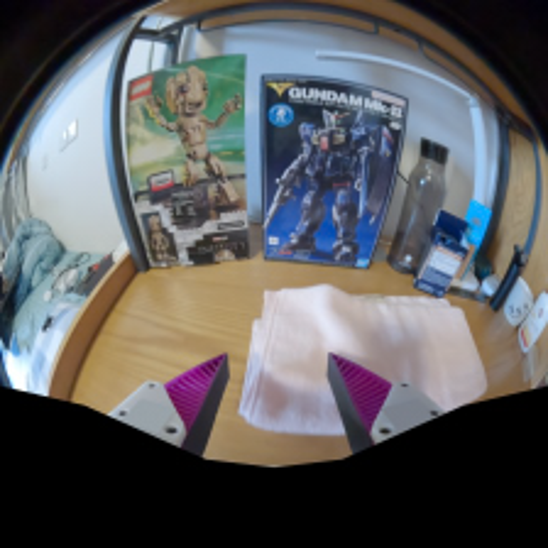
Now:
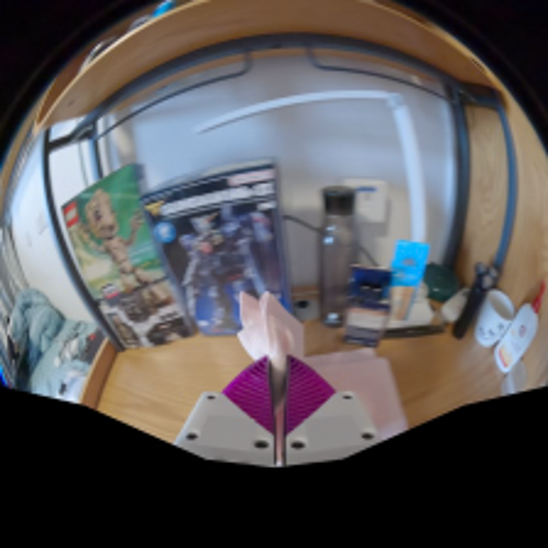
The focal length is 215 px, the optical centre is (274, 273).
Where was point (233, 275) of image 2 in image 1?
[339, 182]
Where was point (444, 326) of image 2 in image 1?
[483, 297]
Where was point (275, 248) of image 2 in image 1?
[392, 165]
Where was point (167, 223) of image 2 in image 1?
[289, 107]
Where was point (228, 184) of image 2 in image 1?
[369, 94]
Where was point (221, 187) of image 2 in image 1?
[360, 94]
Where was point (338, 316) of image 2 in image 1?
[412, 259]
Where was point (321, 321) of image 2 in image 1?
[390, 265]
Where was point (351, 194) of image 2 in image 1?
[445, 148]
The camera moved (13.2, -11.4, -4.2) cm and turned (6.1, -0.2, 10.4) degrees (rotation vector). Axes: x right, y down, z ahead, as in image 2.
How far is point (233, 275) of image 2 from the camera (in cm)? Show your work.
In image 1: (339, 182)
Lens distortion: too large to triangulate
Estimated depth ≈ 32.2 cm
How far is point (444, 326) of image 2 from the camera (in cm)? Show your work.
In image 1: (483, 297)
Lens distortion: too large to triangulate
Estimated depth ≈ 33.4 cm
